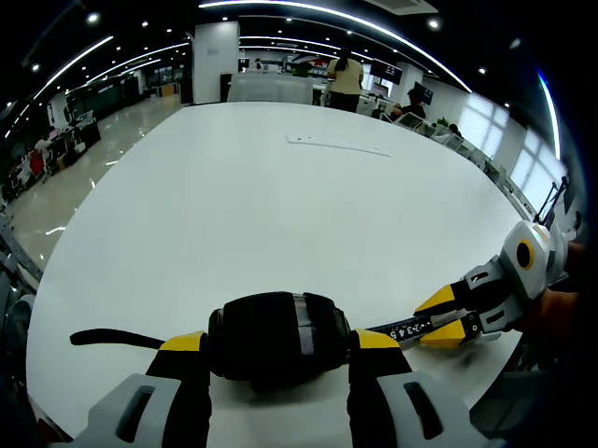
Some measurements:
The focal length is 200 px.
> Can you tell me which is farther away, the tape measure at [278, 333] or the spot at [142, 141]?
the spot at [142, 141]
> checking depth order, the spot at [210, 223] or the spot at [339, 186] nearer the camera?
the spot at [210, 223]
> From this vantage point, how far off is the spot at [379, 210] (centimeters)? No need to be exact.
27 centimetres
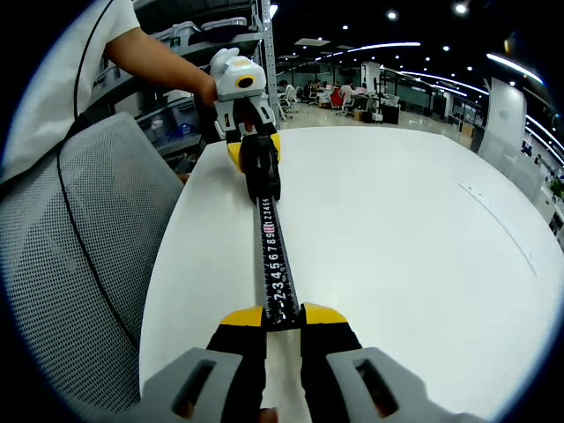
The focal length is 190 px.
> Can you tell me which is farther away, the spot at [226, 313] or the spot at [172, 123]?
the spot at [172, 123]
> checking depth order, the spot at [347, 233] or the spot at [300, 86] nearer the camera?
the spot at [347, 233]
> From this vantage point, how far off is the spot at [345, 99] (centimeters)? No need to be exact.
366 centimetres
